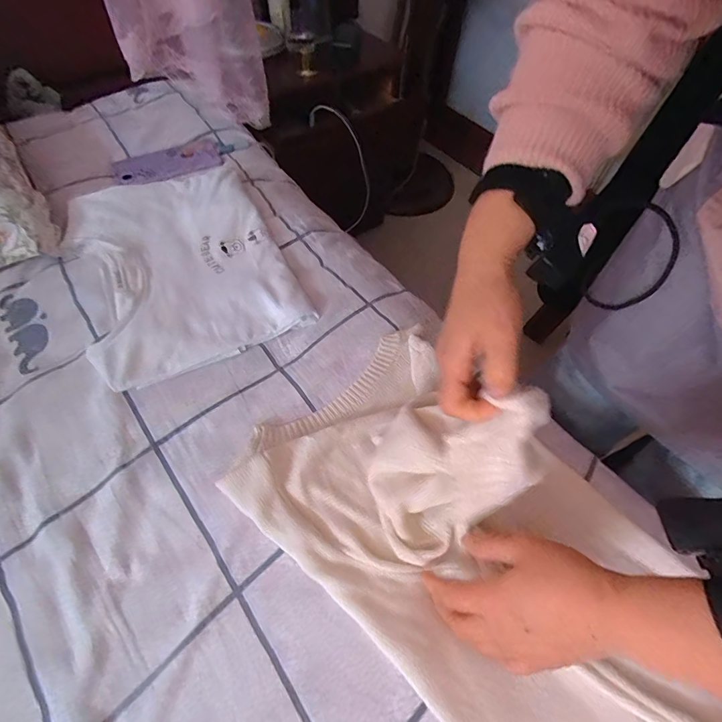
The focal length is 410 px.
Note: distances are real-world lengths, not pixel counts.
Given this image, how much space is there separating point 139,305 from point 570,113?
451mm

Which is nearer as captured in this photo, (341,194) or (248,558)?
(248,558)

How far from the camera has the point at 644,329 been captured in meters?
0.45

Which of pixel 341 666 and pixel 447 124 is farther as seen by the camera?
pixel 447 124

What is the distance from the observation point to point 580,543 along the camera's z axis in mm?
392

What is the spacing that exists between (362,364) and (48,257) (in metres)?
0.42

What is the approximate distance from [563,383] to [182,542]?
0.49 meters

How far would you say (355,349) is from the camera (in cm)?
48.1

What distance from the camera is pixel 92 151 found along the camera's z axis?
0.73 m

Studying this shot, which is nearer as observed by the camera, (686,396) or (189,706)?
(189,706)

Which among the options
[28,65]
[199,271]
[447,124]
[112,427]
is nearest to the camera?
[112,427]

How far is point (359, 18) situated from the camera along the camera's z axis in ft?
3.96

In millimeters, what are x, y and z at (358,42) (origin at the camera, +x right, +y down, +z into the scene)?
(-6, -797, 1035)

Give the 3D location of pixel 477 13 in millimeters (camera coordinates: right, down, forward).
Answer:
(322, -959, 1139)

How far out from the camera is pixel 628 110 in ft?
0.93

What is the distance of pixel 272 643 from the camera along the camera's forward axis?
32.0cm

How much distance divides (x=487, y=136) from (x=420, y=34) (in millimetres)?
327

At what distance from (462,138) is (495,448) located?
3.661ft

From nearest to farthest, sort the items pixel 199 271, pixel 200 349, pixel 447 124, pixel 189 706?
pixel 189 706 → pixel 200 349 → pixel 199 271 → pixel 447 124

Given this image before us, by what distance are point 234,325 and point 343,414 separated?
16.4cm

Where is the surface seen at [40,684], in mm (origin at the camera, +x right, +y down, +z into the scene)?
(-233, 235, 300)

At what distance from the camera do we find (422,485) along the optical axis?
355mm

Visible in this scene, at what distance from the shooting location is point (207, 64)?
0.68m
